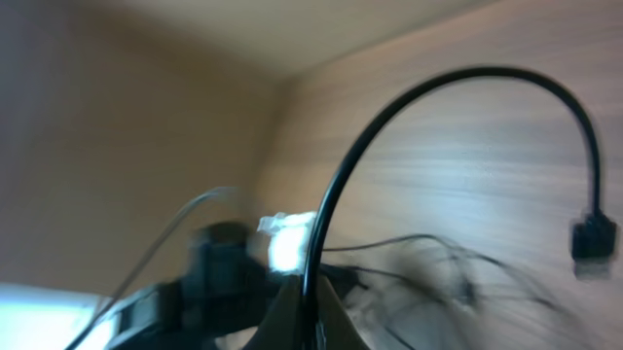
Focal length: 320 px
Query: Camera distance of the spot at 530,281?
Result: ~31.0 centimeters
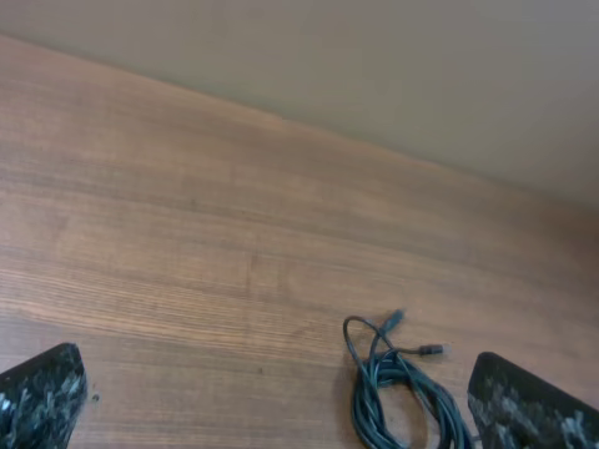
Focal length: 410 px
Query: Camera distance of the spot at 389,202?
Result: ~54.0 centimeters
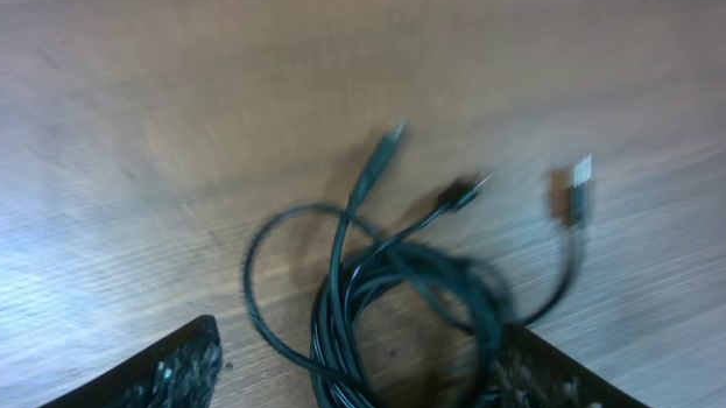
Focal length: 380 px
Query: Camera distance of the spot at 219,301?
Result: ~17.3 centimeters
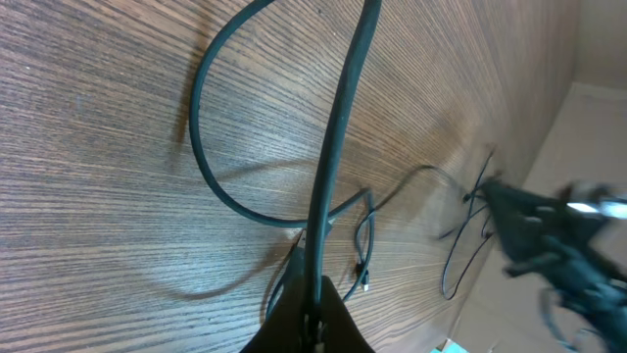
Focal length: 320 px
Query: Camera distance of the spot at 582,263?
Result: ~29.1 centimeters
